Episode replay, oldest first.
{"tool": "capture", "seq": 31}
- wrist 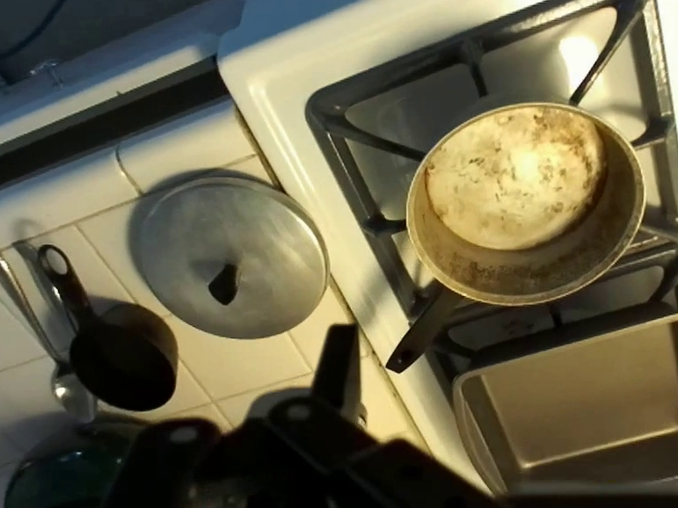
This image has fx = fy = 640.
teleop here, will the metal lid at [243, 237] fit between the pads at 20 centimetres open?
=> yes
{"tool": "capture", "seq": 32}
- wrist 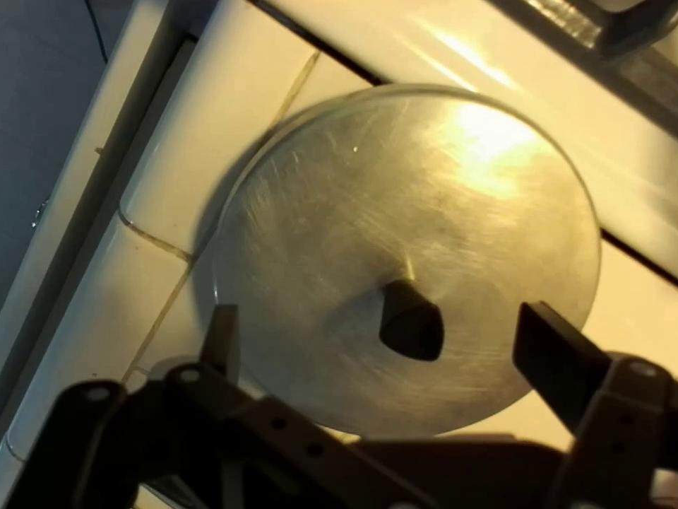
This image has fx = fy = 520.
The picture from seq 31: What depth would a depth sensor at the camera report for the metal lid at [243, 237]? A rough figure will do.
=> about 52 centimetres
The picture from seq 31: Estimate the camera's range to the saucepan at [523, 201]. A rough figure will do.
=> about 50 centimetres
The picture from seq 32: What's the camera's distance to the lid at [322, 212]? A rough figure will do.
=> about 20 centimetres
